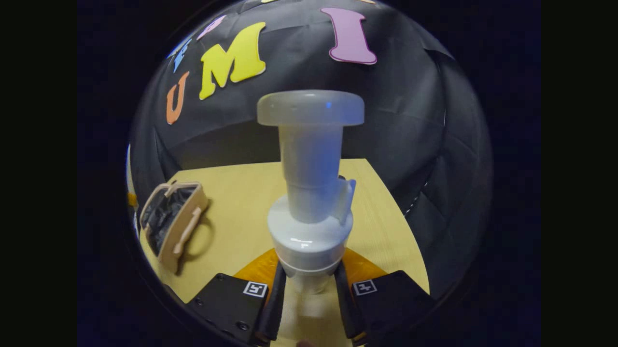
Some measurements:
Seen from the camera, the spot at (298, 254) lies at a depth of eight centimetres.
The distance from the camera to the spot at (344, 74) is forty centimetres.
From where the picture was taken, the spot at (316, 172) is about six centimetres away.
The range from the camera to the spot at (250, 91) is forty-five centimetres.
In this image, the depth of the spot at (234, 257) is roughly twenty-nine centimetres.
